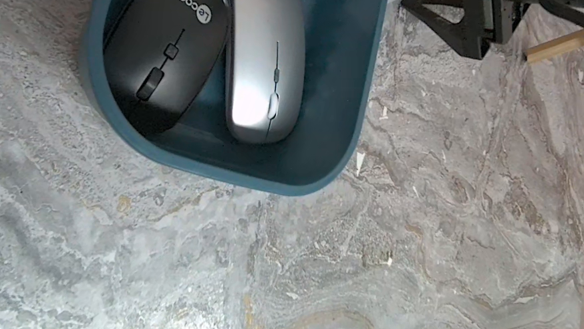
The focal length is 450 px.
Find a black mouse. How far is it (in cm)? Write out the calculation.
Position in the image: (166, 37)
Endpoints: (118, 18), (213, 67)
Size in pixels = sqrt((213 - 118)^2 + (67 - 18)^2) = 107 px
Actual size: about 5.4 cm
Depth = focal length * actual size / size in pixels = 450 * 5.4 / 107 = 22.7 cm
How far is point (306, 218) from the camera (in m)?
0.331
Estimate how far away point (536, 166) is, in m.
0.571
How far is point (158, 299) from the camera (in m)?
0.261
